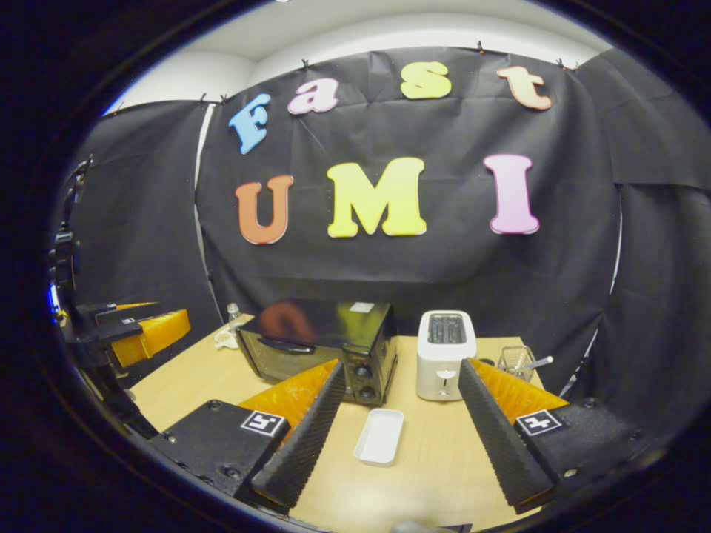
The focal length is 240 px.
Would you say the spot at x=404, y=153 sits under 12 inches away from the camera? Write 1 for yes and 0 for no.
0
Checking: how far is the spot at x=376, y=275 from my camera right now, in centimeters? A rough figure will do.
83 centimeters
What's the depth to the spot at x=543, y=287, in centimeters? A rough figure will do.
61 centimeters
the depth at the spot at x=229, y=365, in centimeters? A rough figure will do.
61 centimeters
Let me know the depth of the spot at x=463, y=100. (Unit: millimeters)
579 millimeters
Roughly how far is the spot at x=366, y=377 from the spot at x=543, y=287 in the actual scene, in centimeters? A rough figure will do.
67 centimeters
